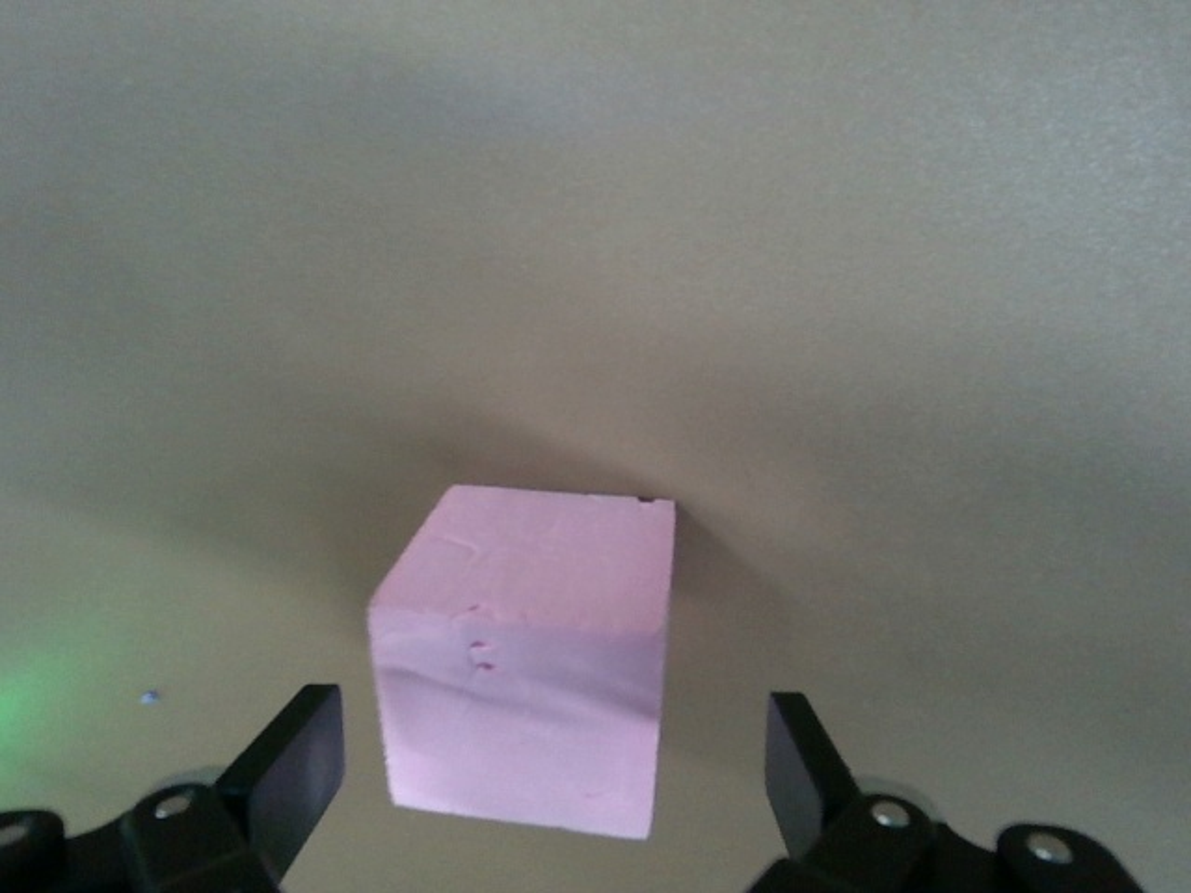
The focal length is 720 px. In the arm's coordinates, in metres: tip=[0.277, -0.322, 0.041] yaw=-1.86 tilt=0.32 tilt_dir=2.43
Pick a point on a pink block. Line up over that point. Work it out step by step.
Pink block: pixel (527, 655)
Where the gripper would land: (556, 727)
Offset right in the image ≈ -0.003 m
Offset up in the image ≈ 0.027 m
Image right, in the arm's axes = (cos(yaw), sin(yaw)) = (cos(-1.86), sin(-1.86)) = (-0.285, -0.958)
Image up, in the arm's axes = (-sin(yaw), cos(yaw)) = (0.958, -0.285)
Move = offset right * image right + offset up * image up = -0.003 * (-0.285, -0.958) + 0.027 * (0.958, -0.285) = (0.027, -0.005) m
Target = tip + move = (0.277, -0.322) + (0.027, -0.005) = (0.304, -0.327) m
Distance to move = sqrt(0.027^2 + (-0.005)^2) = 0.027 m
Already lined up (within 0.02 m)? 0.027 >= 0.02, so no
